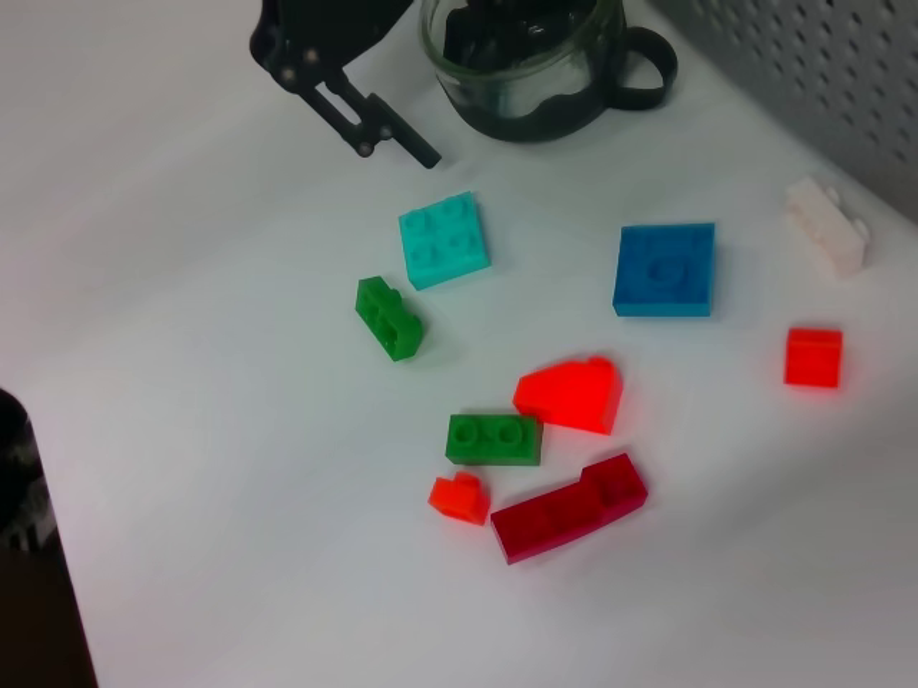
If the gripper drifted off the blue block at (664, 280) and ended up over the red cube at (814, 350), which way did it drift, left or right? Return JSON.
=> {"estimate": "right"}
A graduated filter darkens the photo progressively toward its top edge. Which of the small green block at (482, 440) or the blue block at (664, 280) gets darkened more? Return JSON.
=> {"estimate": "the blue block"}
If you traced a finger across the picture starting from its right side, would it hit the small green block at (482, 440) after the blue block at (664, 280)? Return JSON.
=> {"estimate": "yes"}
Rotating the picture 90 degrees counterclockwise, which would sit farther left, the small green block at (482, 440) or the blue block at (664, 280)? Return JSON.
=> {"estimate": "the blue block"}
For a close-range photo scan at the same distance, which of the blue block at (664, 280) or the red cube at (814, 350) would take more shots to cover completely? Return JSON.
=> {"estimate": "the blue block"}
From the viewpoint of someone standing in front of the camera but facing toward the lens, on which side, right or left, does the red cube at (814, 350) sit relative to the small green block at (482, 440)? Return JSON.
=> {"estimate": "left"}
